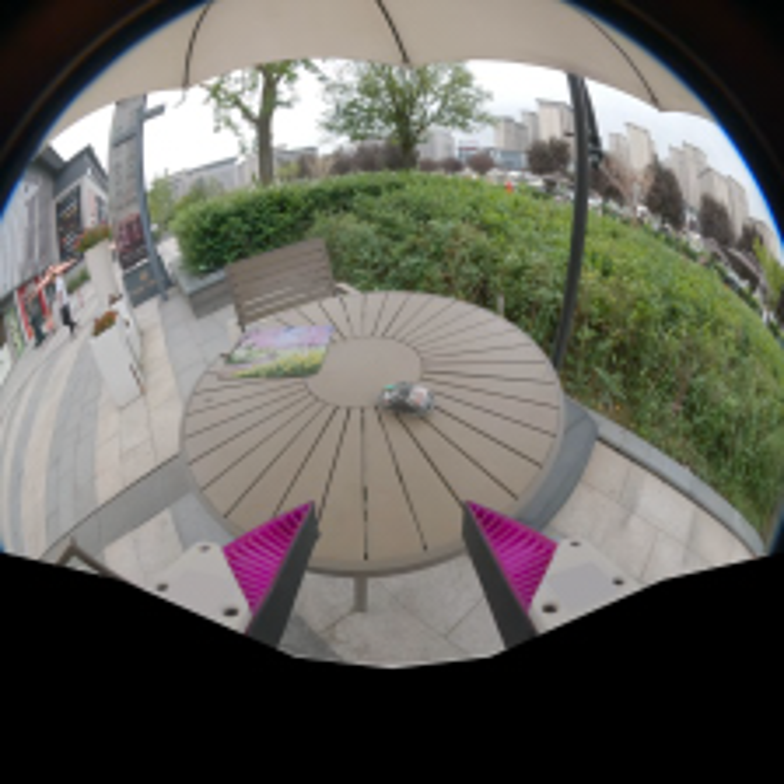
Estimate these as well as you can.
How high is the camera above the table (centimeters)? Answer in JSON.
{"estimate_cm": 38.9}
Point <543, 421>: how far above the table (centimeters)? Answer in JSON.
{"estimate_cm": 0.0}
